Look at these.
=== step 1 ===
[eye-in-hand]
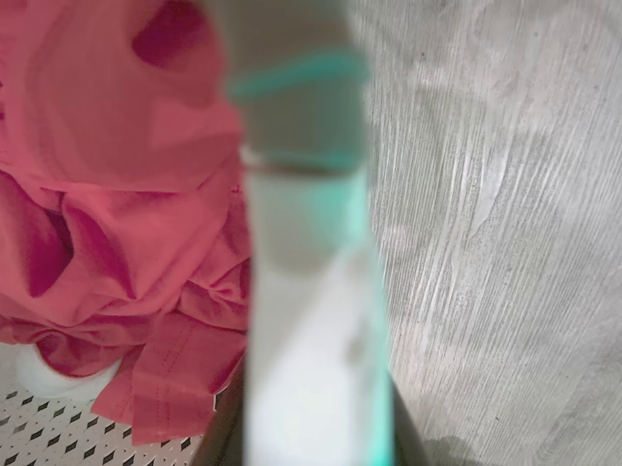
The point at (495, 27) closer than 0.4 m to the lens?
yes
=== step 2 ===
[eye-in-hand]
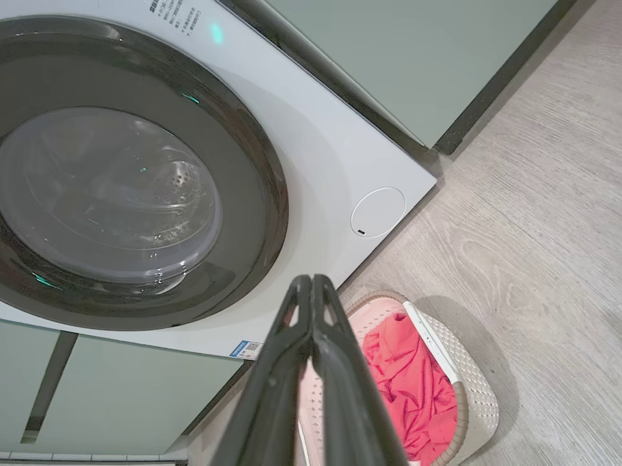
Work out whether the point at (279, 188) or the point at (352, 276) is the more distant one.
the point at (352, 276)
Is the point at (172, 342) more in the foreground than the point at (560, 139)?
no
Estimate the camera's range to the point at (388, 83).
0.483 m
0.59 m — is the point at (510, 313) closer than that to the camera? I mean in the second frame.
yes
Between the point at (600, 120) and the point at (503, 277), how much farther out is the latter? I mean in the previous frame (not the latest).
0.055 m
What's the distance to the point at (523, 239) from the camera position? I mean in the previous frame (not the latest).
0.234 m
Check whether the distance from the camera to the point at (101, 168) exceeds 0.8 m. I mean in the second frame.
no
